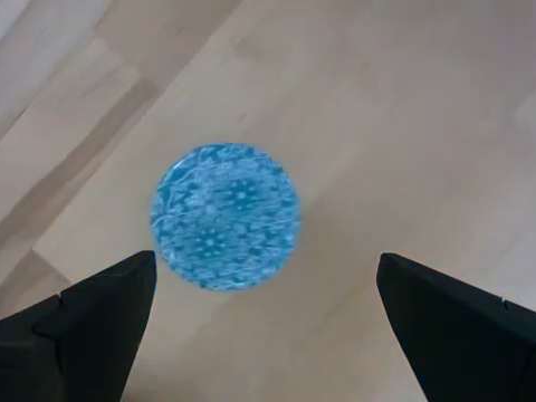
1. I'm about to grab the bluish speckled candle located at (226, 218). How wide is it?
62 millimetres
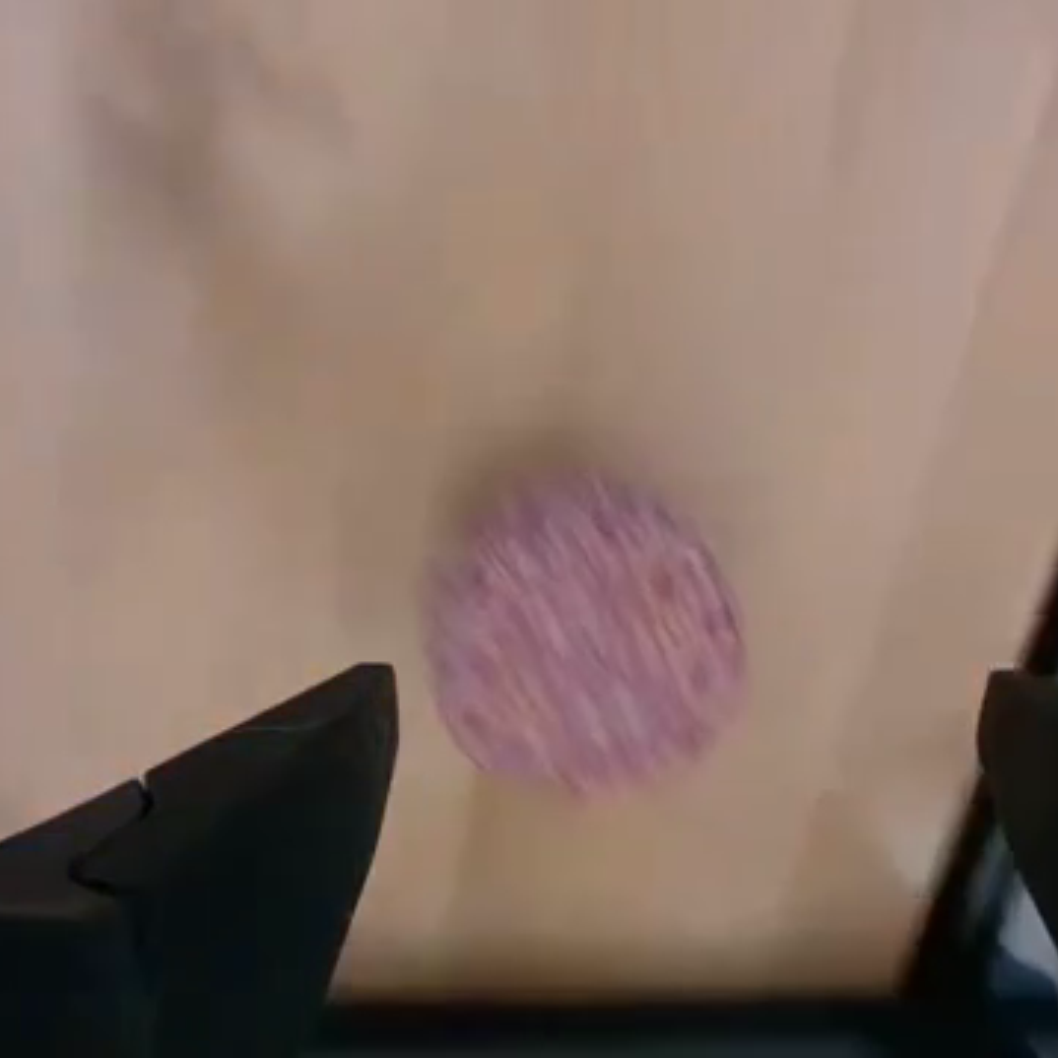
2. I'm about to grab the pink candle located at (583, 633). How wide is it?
62 millimetres
